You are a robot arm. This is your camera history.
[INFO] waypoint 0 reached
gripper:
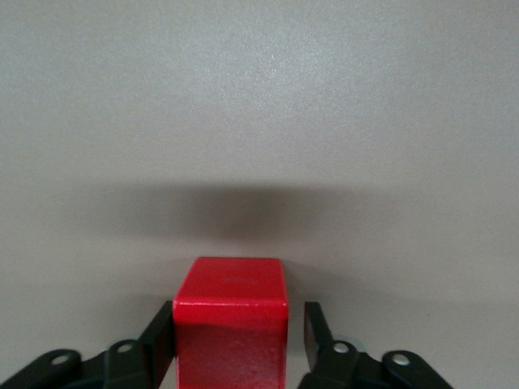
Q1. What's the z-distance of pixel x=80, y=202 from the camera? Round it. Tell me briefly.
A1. About 0.17 metres.

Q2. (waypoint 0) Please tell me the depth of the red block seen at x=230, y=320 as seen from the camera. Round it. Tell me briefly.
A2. Estimated at 0.13 metres.

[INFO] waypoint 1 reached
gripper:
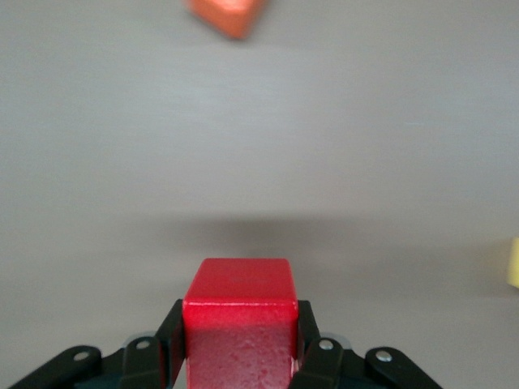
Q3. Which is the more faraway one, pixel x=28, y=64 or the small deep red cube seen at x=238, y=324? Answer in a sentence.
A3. Pixel x=28, y=64 sits farther back.

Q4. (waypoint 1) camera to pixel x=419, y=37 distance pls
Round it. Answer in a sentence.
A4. It's roughly 0.27 metres from the lens.

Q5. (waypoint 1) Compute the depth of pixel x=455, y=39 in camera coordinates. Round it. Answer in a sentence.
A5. Its depth is about 0.28 metres.

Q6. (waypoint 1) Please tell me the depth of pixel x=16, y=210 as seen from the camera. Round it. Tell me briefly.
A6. 0.27 metres from the camera.

